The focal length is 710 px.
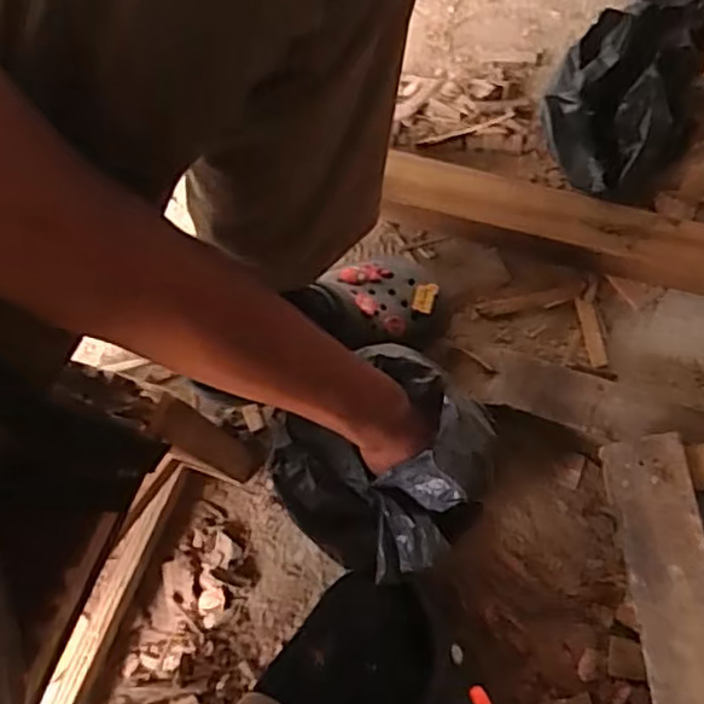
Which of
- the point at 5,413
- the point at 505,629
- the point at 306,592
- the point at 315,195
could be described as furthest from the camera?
the point at 306,592

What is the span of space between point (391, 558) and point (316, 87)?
347 millimetres

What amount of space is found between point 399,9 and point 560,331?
16.25 inches

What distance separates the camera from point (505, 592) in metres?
0.619

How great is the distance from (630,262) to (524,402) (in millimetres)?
188

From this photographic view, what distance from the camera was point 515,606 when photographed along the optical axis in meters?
0.612

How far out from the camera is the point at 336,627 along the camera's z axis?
1.738ft

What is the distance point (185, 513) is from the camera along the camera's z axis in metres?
0.702

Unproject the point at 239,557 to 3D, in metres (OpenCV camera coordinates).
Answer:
(-0.100, 0.192, 0.679)

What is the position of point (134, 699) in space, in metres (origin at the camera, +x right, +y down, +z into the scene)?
(-0.185, 0.306, 0.651)

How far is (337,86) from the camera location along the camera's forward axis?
1.312 feet

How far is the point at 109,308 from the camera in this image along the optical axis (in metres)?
0.364

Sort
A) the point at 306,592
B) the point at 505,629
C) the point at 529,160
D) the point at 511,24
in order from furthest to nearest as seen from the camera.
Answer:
the point at 511,24
the point at 529,160
the point at 306,592
the point at 505,629

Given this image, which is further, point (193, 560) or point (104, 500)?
point (193, 560)

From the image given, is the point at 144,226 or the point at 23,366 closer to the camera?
the point at 144,226

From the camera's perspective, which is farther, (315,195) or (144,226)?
(315,195)

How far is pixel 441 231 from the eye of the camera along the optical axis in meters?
0.762

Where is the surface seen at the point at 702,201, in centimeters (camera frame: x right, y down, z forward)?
(38.3, -16.5, 72.9)

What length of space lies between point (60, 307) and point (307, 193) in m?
0.169

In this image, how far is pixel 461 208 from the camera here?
0.722 m

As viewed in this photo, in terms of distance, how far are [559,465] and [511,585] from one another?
0.121 metres

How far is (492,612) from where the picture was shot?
613 mm

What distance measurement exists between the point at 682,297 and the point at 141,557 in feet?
1.925
